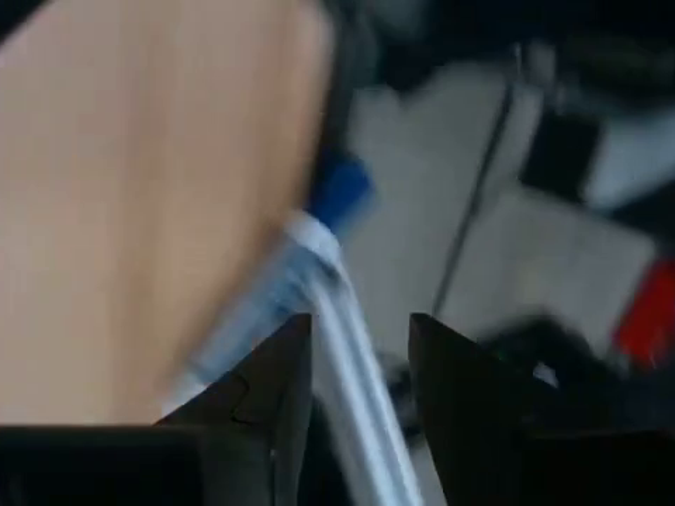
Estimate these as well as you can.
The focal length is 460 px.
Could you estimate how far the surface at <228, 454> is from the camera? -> 4.1 centimeters
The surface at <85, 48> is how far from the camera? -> 11.2 centimeters
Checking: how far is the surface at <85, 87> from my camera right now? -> 11.6 centimeters
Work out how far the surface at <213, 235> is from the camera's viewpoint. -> 16.3 centimeters
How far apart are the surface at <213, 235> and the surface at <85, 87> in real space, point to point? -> 6.3 centimeters
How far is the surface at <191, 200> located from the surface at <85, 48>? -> 5.4 centimeters
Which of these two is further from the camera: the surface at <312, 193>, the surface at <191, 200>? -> The surface at <312, 193>
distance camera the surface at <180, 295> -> 16.6 centimeters
